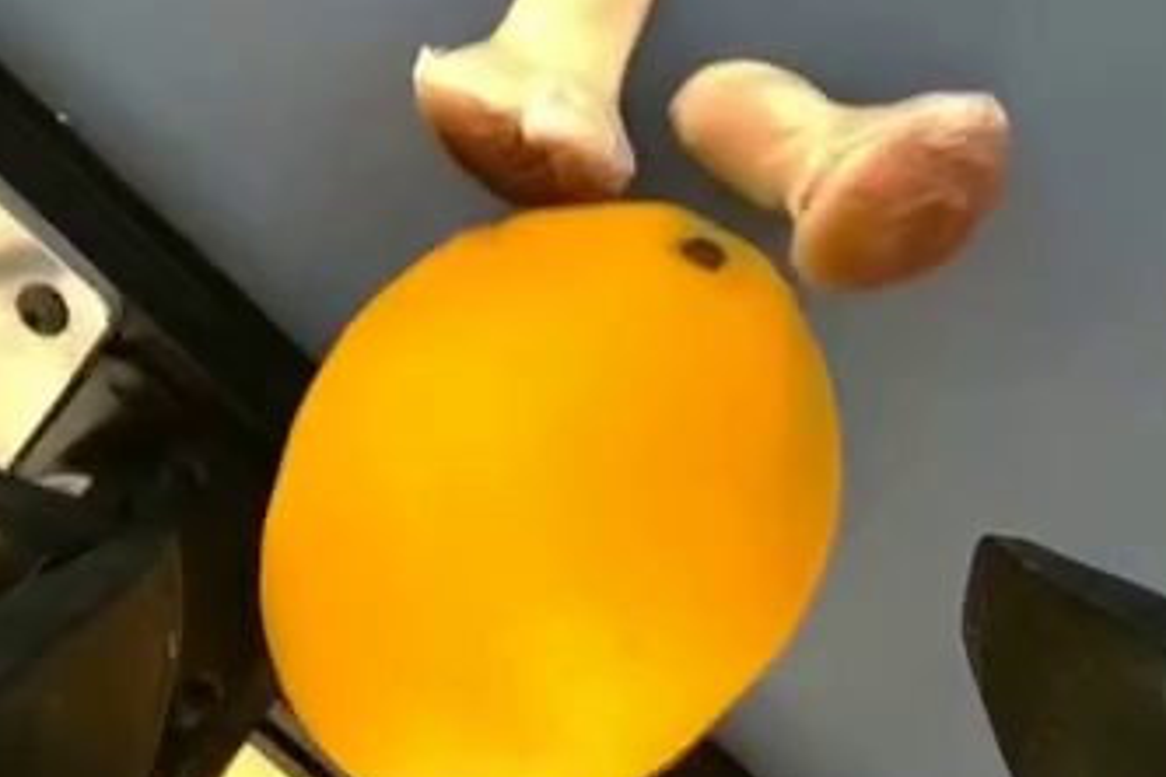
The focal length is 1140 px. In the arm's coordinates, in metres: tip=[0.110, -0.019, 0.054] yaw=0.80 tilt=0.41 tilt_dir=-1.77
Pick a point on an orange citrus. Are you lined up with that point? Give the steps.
Orange citrus: at (558, 512)
Going straight down, the gripper lands at: (573, 546)
Offset right in the image: about -0.001 m
Offset up in the image: about 0.003 m
Image right, in the arm's axes = (cos(yaw), sin(yaw)) = (cos(0.80), sin(0.80)) = (0.697, 0.717)
Image up, in the arm's axes = (-sin(yaw), cos(yaw)) = (-0.717, 0.697)
Move = offset right * image right + offset up * image up = -0.001 * (0.697, 0.717) + 0.003 * (-0.717, 0.697) = (-0.003, 0.001) m
Target = tip + move = (0.110, -0.019) + (-0.003, 0.001) = (0.107, -0.018) m
Distance to move = sqrt((-0.003)^2 + 0.001^2) = 0.003 m
Lined up (within 0.02 m)? 0.003 < 0.02, so yes
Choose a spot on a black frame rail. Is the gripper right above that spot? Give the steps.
Black frame rail: at (50, 155)
Going straight down, the gripper lands at: (573, 546)
Offset right in the image: about -0.109 m
Offset up in the image: about 0.008 m
Image right, in the arm's axes = (cos(yaw), sin(yaw)) = (cos(0.80), sin(0.80)) = (0.697, 0.717)
Image up, in the arm's axes = (-sin(yaw), cos(yaw)) = (-0.717, 0.697)
Move = offset right * image right + offset up * image up = -0.109 * (0.697, 0.717) + 0.008 * (-0.717, 0.697) = (-0.082, -0.073) m
Target = tip + move = (0.110, -0.019) + (-0.082, -0.073) = (0.028, -0.092) m
Distance to move = sqrt((-0.082)^2 + (-0.073)^2) = 0.110 m
Lined up (within 0.02 m)? 0.110 >= 0.02, so no
